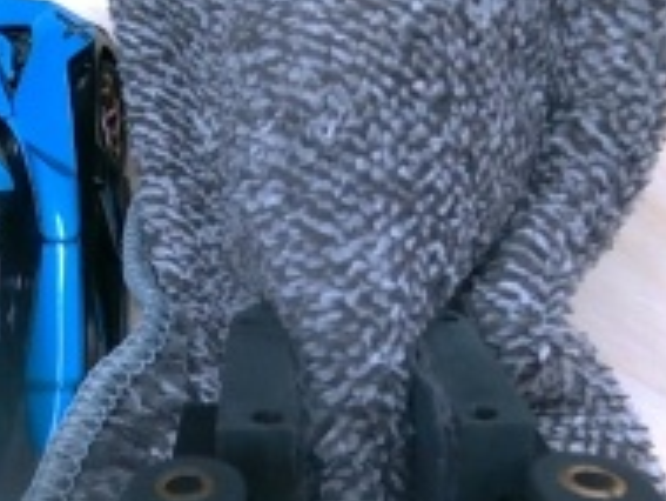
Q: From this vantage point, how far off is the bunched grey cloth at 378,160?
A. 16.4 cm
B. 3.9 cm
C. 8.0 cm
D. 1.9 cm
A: C
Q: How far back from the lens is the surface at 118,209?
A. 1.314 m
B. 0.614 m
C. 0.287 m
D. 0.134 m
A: D
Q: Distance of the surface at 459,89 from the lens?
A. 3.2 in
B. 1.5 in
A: A
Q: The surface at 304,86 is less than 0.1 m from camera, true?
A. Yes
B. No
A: A
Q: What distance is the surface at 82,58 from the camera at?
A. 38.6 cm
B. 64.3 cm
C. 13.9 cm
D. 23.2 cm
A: C
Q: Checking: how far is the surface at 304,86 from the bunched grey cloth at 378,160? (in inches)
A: 0.4 in.
